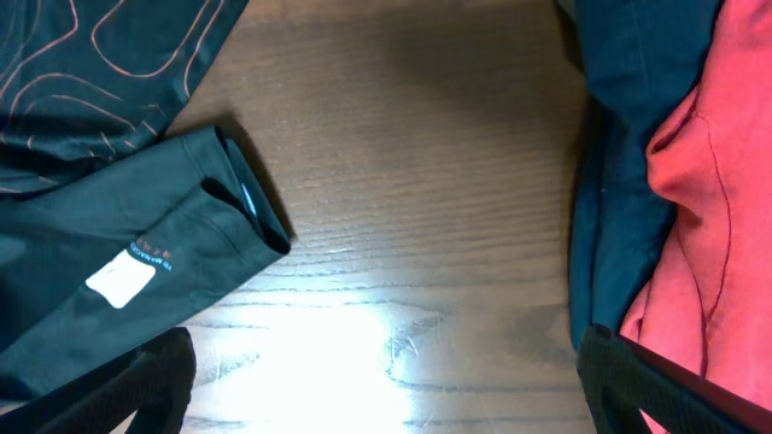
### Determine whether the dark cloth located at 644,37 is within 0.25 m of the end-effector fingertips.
Yes

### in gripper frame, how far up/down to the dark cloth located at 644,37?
0.071 m up

